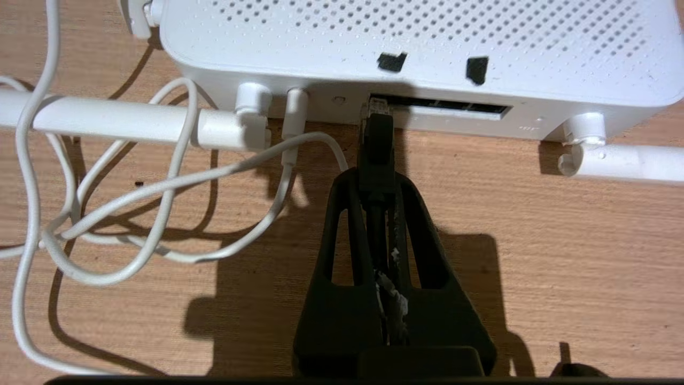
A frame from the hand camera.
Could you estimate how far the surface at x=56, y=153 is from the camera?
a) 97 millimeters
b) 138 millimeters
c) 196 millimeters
b) 138 millimeters
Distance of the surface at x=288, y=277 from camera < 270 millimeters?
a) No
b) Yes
b) Yes
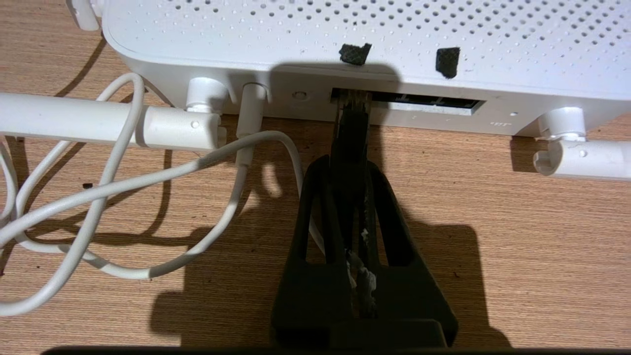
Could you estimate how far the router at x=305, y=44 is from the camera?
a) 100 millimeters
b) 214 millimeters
a) 100 millimeters
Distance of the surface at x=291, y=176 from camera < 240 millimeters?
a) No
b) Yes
b) Yes
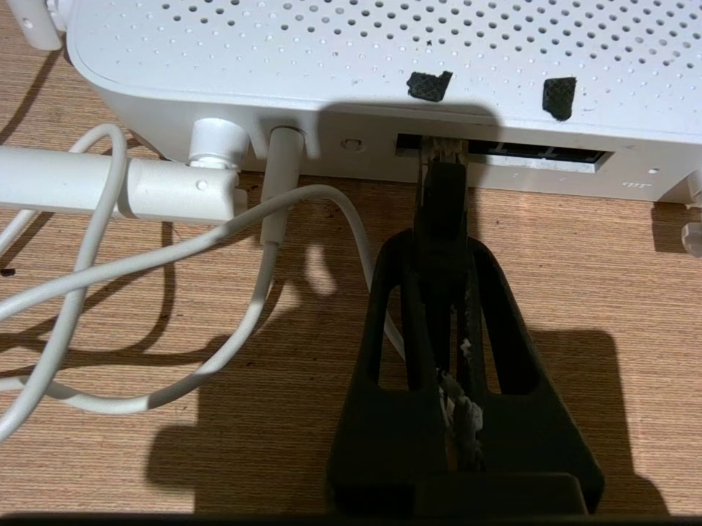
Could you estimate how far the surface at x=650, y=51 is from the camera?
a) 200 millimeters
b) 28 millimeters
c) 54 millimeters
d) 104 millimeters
d) 104 millimeters
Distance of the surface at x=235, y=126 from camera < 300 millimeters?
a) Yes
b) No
a) Yes
